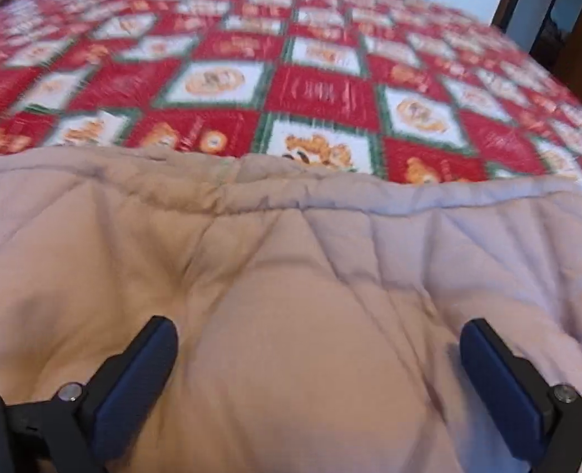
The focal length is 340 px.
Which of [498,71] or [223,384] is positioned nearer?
[223,384]

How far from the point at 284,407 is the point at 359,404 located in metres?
0.020

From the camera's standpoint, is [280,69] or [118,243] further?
[280,69]

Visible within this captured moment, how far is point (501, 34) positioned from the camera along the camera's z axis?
770 mm

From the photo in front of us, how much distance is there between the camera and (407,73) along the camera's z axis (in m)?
0.359

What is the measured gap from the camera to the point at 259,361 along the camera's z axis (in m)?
0.091

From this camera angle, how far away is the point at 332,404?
0.266ft

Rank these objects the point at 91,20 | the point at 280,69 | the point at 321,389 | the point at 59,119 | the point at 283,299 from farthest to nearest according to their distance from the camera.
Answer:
the point at 91,20, the point at 280,69, the point at 59,119, the point at 283,299, the point at 321,389

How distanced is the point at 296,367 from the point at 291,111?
0.222 m

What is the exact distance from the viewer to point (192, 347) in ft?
0.337

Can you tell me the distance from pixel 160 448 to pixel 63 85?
1.174 feet

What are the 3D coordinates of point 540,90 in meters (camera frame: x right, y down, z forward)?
(0.457, -0.267, 0.461)

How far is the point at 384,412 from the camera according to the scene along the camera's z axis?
3.17 inches

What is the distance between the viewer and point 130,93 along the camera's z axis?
26.8 cm

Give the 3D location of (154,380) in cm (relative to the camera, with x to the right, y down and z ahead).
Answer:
(-4.0, 4.2, 8.7)

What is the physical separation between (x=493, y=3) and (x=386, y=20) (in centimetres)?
173.2

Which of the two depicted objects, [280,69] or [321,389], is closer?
[321,389]

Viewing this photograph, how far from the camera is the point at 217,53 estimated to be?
12.79 inches

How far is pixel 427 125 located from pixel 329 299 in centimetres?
24.6

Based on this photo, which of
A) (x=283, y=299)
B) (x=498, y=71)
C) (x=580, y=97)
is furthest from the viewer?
(x=580, y=97)

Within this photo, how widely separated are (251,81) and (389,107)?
13.1 cm

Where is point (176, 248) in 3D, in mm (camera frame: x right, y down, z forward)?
(-43, 5, 123)

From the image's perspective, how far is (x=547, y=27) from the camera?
255.1 centimetres
